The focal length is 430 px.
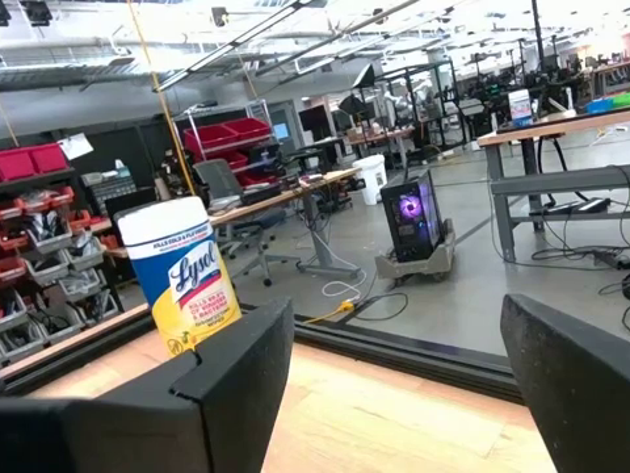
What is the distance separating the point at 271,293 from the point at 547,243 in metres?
1.922

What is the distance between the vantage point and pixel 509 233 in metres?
2.480

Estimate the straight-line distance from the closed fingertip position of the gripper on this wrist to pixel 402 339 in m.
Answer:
0.382

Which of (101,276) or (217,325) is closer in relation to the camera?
(217,325)

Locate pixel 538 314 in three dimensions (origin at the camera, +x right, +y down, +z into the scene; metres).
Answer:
(0.047, 0.016, 0.086)

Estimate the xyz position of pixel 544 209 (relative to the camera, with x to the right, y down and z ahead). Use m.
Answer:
(1.412, -0.166, 2.511)

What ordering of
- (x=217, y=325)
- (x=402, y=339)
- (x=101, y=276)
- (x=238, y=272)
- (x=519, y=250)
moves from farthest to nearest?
(x=238, y=272) > (x=519, y=250) > (x=101, y=276) > (x=217, y=325) > (x=402, y=339)

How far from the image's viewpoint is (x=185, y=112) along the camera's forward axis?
4.652m

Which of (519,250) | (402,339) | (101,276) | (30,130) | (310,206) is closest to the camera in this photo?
(402,339)

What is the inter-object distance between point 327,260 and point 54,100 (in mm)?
3360

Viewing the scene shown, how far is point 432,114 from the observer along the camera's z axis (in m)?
4.684

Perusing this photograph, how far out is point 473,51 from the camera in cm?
470.0

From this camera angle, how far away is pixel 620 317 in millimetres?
1692

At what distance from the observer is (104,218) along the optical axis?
2311 millimetres

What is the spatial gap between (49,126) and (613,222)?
16.429 ft

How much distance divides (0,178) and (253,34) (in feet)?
11.217

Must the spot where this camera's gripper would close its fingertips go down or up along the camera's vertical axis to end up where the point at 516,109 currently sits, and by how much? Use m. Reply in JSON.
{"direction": "up", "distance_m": 0.620}

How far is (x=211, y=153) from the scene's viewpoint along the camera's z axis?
4771 millimetres

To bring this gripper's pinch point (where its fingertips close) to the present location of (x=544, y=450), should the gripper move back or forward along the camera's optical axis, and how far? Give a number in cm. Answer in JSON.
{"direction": "forward", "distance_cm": 17.4}

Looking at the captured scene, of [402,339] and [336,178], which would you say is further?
[336,178]

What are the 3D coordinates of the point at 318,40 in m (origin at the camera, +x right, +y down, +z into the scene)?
(0.046, -2.202, 4.824)

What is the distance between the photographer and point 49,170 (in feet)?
6.766

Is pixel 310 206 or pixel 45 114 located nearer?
pixel 310 206

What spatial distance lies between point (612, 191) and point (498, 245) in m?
0.760

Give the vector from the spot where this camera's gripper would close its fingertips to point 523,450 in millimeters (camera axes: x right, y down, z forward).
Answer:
(126, 132, 180)

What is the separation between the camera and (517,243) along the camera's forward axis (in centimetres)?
271.5

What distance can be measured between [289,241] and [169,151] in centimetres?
160.5
